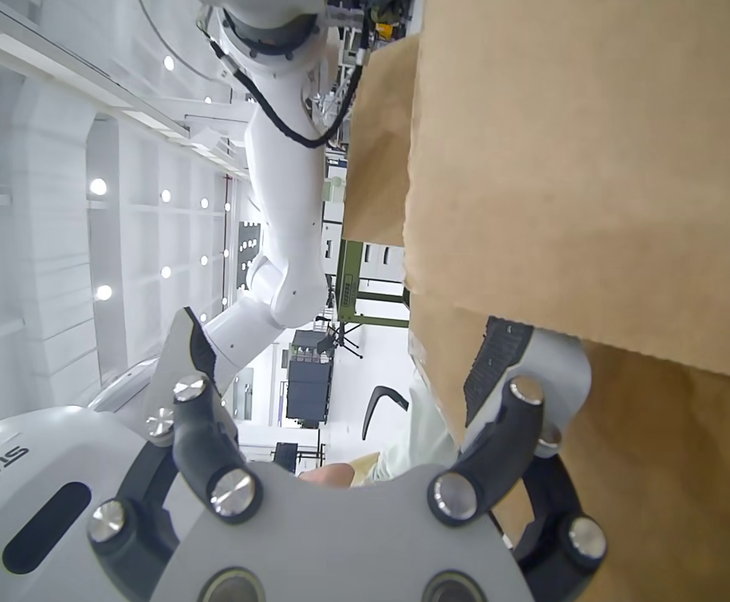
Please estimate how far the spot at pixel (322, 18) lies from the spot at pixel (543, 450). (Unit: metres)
0.25
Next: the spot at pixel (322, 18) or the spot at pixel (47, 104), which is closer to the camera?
spot at pixel (322, 18)
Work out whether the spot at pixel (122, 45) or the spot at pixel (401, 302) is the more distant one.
spot at pixel (122, 45)
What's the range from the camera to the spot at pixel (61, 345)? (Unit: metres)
3.78
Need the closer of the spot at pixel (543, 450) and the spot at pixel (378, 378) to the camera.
spot at pixel (543, 450)
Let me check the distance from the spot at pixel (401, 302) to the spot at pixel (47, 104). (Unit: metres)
5.12
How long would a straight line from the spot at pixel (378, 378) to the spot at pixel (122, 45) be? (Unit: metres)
5.75
